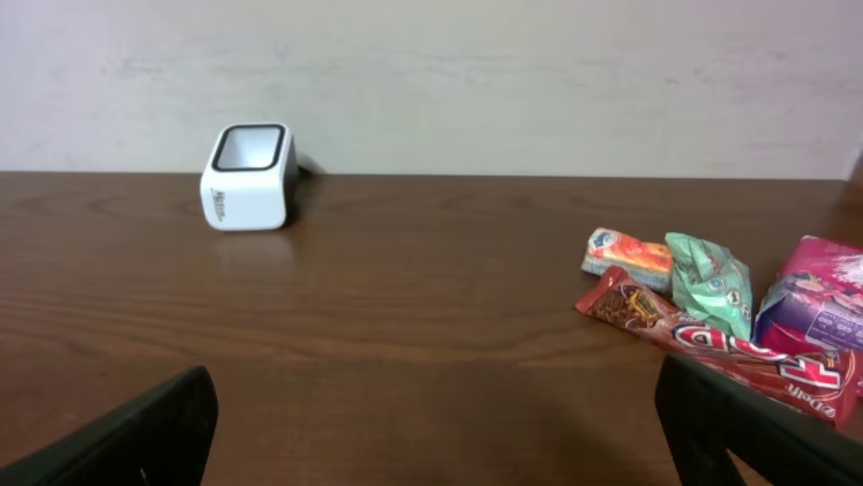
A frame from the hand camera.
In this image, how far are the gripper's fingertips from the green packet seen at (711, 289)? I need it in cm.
about 32.6 cm

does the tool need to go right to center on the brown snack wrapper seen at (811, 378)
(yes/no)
yes

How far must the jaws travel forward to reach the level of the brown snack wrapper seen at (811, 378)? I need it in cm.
about 13.4 cm

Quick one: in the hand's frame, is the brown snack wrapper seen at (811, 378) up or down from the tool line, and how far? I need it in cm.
down: 11.3 cm

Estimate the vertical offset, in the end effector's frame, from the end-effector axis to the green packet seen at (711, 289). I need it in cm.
down: 10.2 cm

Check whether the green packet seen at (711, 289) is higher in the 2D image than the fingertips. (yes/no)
yes

